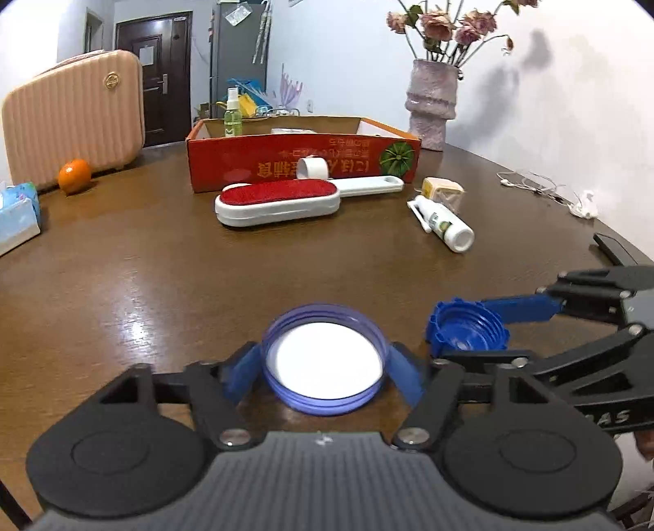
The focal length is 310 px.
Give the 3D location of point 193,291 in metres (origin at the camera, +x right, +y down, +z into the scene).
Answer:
(-0.096, 0.014, 0.208)

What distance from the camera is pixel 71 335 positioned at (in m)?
0.16

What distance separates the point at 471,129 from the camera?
2.622 feet

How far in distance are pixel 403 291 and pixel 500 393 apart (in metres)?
0.16

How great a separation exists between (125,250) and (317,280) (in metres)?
0.19

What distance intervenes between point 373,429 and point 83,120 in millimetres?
617

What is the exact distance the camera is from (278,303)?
0.677 ft

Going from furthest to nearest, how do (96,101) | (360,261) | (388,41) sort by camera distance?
(388,41) → (96,101) → (360,261)

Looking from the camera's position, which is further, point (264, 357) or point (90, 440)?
point (264, 357)

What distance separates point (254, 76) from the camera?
254.1 cm

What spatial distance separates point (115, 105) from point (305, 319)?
1.732 feet

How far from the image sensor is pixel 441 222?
0.29 meters

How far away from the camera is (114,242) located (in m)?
0.26

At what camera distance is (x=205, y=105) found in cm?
351.4

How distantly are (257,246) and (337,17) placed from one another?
69.25 inches

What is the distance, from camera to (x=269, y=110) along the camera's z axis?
2.10 metres

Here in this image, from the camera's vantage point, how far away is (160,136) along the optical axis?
3817mm

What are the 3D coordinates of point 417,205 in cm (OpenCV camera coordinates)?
(10.5, -7.6, 33.2)

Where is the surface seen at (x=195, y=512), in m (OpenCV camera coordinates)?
(-0.021, 0.039, 0.034)

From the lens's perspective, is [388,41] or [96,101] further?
[388,41]

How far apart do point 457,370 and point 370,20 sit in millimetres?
1570

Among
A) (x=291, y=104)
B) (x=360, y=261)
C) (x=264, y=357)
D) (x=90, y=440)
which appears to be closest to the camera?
(x=90, y=440)

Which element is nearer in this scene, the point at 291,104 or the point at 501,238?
the point at 501,238
